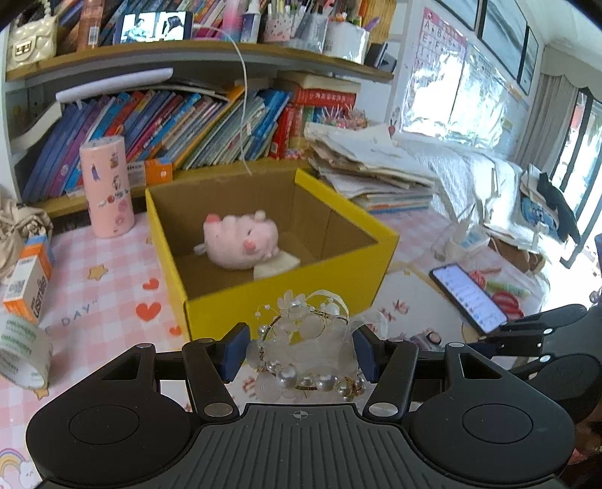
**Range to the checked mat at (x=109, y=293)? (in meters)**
Roughly 0.319 m

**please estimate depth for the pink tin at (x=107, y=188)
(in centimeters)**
Roughly 36.5 cm

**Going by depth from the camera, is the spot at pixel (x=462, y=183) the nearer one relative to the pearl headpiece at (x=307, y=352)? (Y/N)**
N

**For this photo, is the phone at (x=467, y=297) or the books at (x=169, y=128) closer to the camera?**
The phone

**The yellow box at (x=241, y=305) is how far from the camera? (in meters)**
Roughly 0.221 m

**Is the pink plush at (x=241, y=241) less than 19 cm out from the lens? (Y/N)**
N

